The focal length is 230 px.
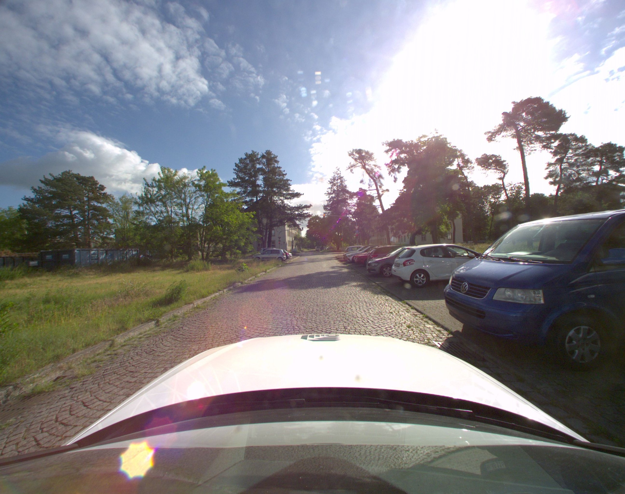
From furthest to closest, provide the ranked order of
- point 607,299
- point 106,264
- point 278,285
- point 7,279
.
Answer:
point 106,264
point 7,279
point 278,285
point 607,299

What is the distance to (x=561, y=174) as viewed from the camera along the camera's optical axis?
45772 millimetres

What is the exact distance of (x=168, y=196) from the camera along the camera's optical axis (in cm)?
2394

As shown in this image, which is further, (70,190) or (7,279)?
(70,190)

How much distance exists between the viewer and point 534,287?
2.91 m

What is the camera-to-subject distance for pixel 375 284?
9.42 m

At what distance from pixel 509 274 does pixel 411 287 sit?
546 cm

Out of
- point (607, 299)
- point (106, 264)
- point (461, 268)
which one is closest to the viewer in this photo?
point (607, 299)

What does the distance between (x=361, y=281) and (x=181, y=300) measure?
6.76 meters

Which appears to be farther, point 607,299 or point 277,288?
point 277,288

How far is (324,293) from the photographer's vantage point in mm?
7590

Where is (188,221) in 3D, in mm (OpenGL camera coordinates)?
(-13479, 2486, -24506)

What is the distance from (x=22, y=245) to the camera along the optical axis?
4096 centimetres

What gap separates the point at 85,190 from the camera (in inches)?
1954

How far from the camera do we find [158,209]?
23979mm

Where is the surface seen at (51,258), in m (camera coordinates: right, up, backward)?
(-19.87, -0.96, -17.49)

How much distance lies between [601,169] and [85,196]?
98.1 metres

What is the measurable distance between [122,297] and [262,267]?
1084 cm

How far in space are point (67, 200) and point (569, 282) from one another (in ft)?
220

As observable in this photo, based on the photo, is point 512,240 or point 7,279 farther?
point 7,279

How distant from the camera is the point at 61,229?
50633 mm

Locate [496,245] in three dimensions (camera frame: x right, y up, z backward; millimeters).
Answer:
(3415, -6, -4436)

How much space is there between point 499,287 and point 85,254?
25.8m
